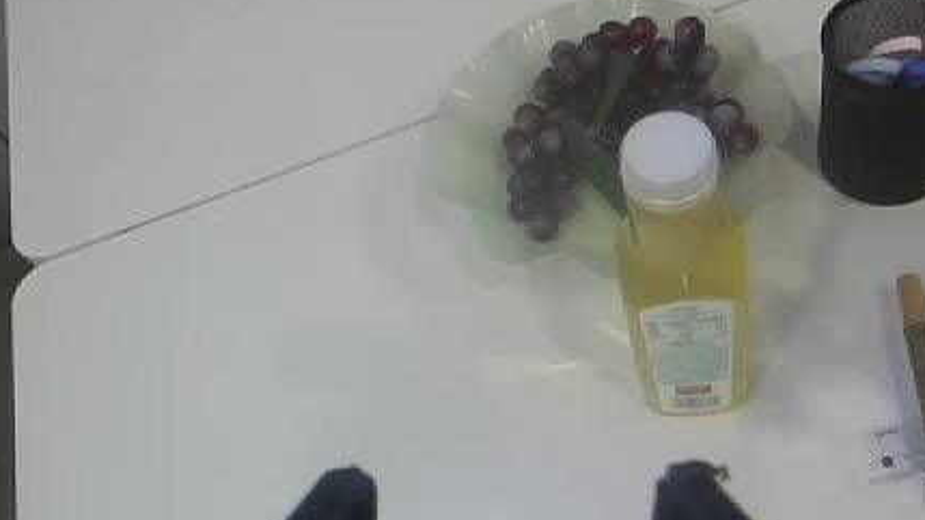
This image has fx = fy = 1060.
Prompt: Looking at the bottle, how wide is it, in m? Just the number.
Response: 0.06

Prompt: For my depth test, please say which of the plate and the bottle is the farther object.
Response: plate

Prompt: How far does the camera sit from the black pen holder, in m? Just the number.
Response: 0.56

